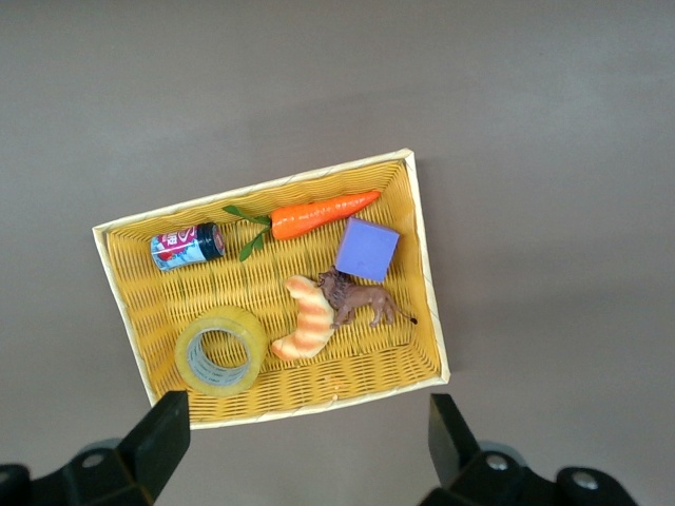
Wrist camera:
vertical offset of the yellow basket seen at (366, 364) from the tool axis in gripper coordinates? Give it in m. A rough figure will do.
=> Down: 0.13 m.
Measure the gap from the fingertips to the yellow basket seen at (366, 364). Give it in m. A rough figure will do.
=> Roughly 0.39 m.
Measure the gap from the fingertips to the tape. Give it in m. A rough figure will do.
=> Roughly 0.42 m.
